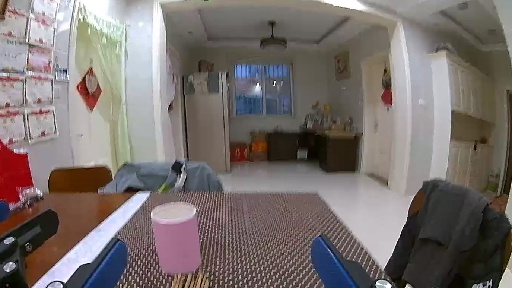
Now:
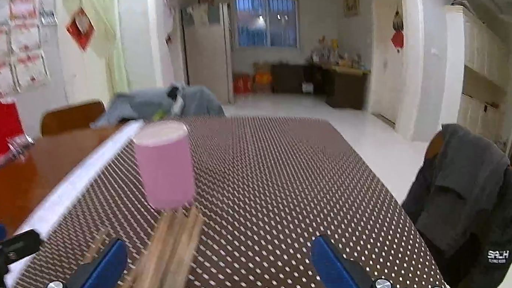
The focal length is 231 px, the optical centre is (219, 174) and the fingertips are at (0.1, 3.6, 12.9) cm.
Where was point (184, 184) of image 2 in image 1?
[193, 257]
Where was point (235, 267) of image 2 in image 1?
out of view
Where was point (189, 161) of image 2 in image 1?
[197, 237]
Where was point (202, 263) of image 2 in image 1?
out of view
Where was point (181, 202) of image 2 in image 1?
[191, 270]
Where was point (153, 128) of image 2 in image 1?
[164, 206]
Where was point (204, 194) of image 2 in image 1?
[209, 263]
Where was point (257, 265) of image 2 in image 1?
out of view
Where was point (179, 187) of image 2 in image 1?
[189, 259]
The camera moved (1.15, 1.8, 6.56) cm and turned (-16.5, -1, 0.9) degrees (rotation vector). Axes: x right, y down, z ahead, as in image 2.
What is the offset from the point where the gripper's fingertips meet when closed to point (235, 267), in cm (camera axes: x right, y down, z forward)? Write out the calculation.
Match in image 1: out of view, so can't triangulate
Depth ≈ 24.8 cm
Right of the camera ≈ 1.8 cm
Down from the camera ≈ 10.6 cm
From the fingertips = (right, down, depth) - fingertips = (1.8, 10.6, 24.8) - (0.1, 3.6, 12.9) = (1.7, 7.0, 11.9) cm
Between the fingers? no
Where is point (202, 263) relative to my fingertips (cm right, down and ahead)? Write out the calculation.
Match in image 1: out of view, so can't triangulate
Depth ≈ 25.6 cm
Right of the camera ≈ -2.0 cm
Down from the camera ≈ 10.4 cm
From the fingertips = (right, down, depth) - fingertips = (-2.0, 10.4, 25.6) - (0.1, 3.6, 12.9) = (-2.1, 6.8, 12.7) cm
Between the fingers? no
